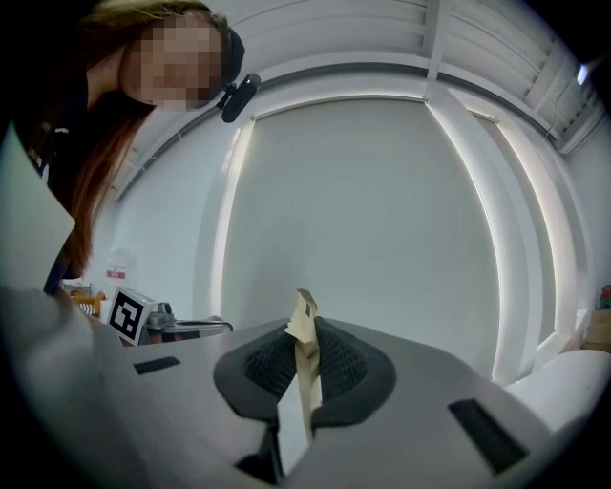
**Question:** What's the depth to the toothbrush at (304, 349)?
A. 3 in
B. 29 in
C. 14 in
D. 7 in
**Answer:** A. 3 in

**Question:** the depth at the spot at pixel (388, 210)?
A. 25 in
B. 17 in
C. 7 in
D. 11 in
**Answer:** A. 25 in

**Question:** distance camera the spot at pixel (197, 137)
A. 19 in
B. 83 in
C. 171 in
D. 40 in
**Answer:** D. 40 in

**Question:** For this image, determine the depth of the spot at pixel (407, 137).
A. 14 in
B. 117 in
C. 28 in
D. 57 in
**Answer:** C. 28 in

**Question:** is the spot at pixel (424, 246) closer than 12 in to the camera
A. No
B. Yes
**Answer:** A. No

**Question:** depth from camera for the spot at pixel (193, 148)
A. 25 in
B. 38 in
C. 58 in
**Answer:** B. 38 in

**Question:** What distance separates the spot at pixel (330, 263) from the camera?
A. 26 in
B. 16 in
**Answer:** A. 26 in

